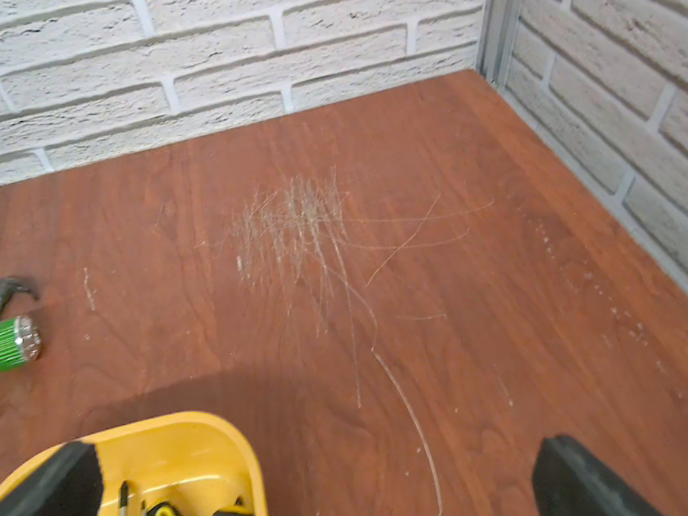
the glossy yellow plastic tub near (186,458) horizontal offset from tool tip: 9.1 cm left.
the glossy yellow plastic tub approach depth from the jaw tips: 14.1 cm.
